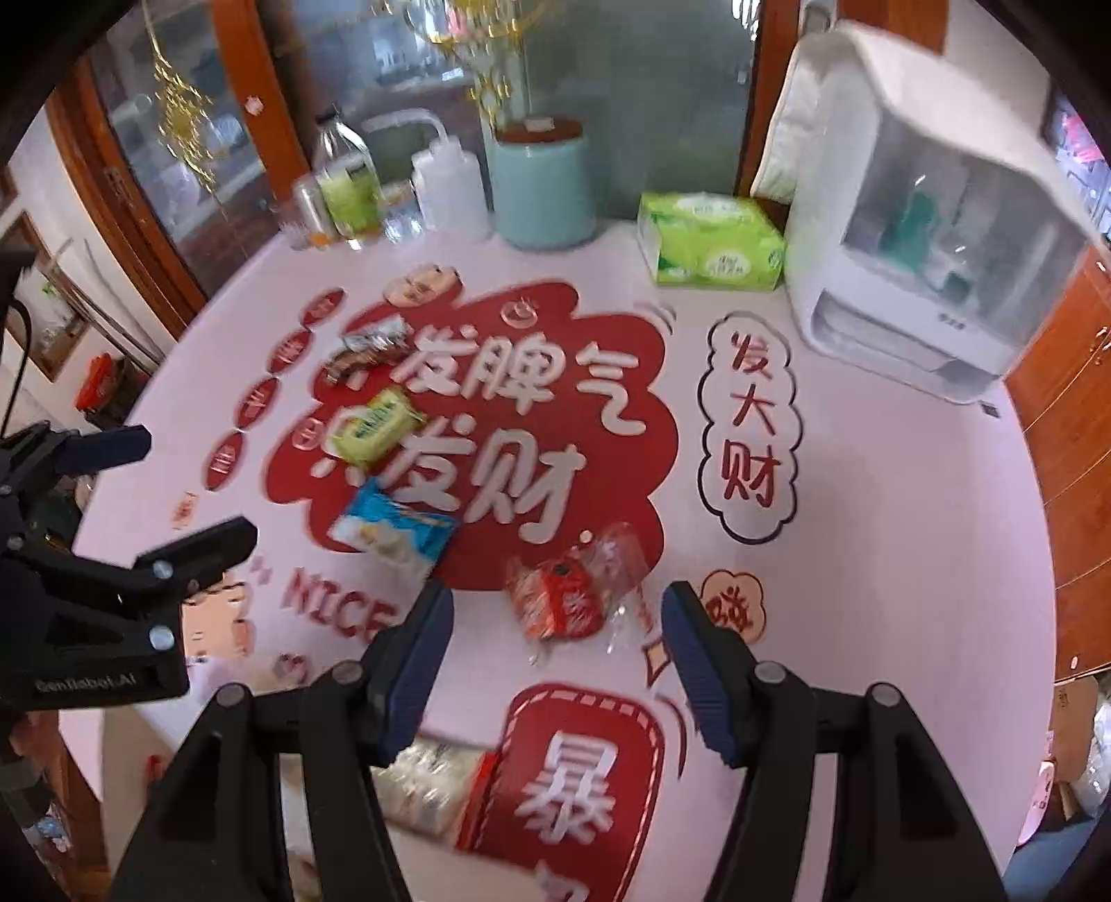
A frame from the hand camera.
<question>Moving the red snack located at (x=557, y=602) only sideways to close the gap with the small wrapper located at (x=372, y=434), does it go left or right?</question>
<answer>left</answer>
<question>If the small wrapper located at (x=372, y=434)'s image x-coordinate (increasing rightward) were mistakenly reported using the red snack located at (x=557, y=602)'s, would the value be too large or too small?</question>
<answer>too large</answer>
